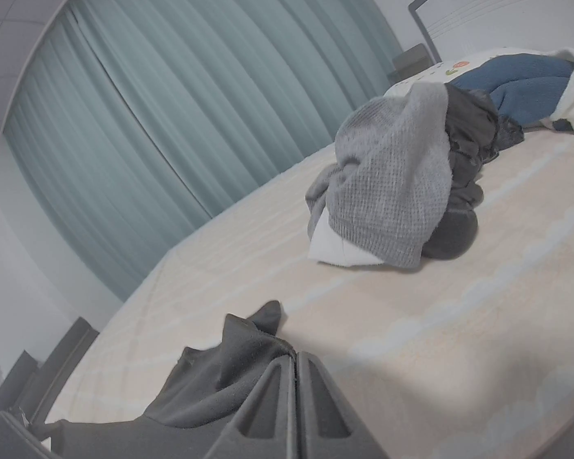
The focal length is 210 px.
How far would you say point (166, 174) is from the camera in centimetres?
143.0

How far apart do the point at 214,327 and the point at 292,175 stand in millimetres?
718

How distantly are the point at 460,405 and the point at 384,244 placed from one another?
11.1 centimetres

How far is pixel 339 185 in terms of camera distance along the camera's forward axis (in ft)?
0.56

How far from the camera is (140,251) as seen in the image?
1726 millimetres

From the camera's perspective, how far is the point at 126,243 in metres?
1.69

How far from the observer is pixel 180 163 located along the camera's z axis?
1396 mm

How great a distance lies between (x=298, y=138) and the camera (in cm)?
132.0

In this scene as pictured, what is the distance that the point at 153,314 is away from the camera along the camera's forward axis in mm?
456

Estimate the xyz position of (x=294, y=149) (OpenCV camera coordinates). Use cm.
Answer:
(4.6, -52.5, 134.7)

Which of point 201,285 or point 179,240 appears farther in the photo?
point 179,240

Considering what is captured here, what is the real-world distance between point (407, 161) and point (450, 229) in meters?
0.06

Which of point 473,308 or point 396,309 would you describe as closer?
point 473,308

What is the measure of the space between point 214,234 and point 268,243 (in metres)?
0.48

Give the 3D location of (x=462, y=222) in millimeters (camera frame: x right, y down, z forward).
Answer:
(131, -8, 131)

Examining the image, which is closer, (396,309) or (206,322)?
(396,309)

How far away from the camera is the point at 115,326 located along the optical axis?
2.095 feet

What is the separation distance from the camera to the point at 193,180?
1442 mm

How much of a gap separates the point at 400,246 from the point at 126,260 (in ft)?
7.72

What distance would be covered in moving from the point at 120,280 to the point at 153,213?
1019 mm

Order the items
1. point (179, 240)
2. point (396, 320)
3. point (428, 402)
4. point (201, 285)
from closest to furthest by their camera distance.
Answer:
point (428, 402), point (396, 320), point (201, 285), point (179, 240)

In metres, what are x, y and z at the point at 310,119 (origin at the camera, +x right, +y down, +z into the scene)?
(0.150, -0.706, 1.274)

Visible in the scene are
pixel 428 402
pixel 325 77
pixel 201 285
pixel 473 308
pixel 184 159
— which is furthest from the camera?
pixel 184 159
